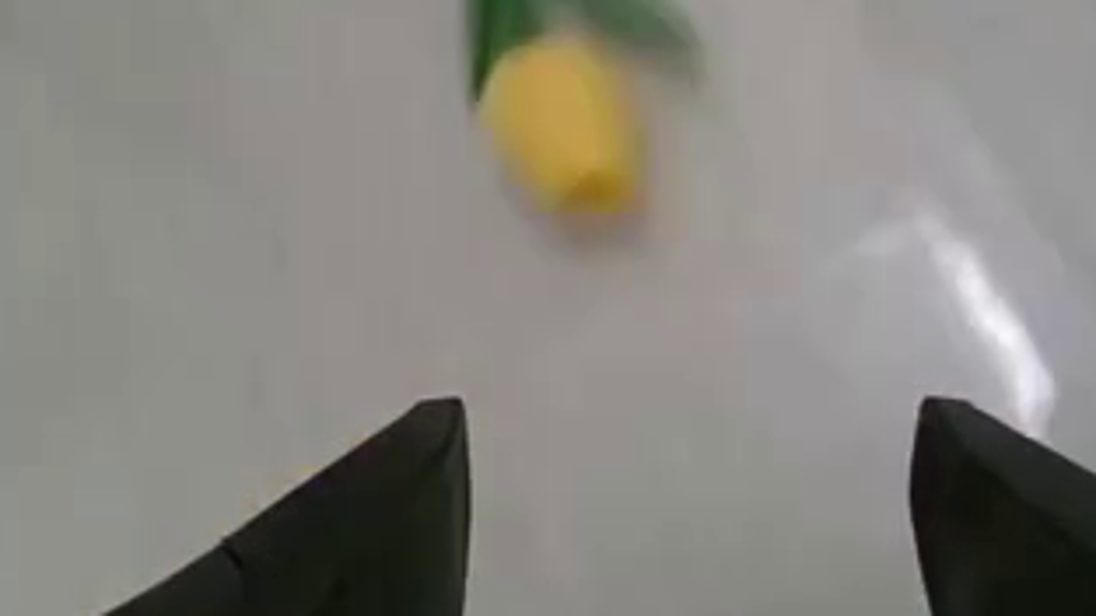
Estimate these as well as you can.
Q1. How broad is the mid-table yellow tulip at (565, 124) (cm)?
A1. 4

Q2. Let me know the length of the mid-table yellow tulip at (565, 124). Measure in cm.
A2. 5

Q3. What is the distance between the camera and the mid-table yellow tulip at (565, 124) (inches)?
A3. 11

